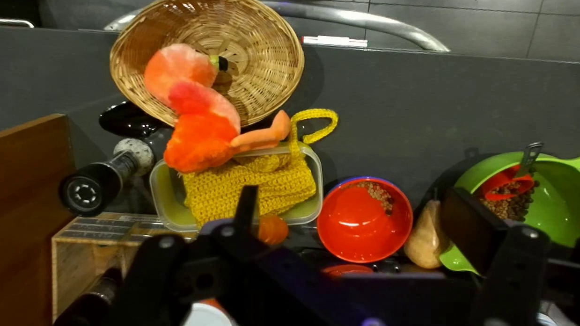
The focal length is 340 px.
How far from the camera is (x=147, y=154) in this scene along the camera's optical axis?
0.490 metres

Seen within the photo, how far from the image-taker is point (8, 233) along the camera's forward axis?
40.8 cm

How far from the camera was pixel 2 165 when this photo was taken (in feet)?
1.290

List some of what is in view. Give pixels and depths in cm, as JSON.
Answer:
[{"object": "orange bowl", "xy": [356, 234], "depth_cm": 55.2}, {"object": "red measuring cup", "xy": [502, 181], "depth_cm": 45.9}]

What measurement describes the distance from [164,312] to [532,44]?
1473 mm

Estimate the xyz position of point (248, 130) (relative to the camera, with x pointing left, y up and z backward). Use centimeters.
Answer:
(6.0, 4.7, -49.3)

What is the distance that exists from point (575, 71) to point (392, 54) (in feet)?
0.825

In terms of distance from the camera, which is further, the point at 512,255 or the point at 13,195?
the point at 13,195

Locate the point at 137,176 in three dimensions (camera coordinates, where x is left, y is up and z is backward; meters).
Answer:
(0.238, -0.020, -0.535)

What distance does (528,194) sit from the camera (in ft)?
1.679

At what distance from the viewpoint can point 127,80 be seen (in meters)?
0.421

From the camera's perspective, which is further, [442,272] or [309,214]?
[442,272]

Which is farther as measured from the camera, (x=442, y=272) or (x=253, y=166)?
(x=442, y=272)

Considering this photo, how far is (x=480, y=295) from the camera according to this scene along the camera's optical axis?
0.254 feet

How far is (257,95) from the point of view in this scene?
47.5 cm

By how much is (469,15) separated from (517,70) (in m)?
0.829

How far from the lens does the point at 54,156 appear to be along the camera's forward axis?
0.484m

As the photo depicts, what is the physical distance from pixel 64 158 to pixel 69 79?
115 mm
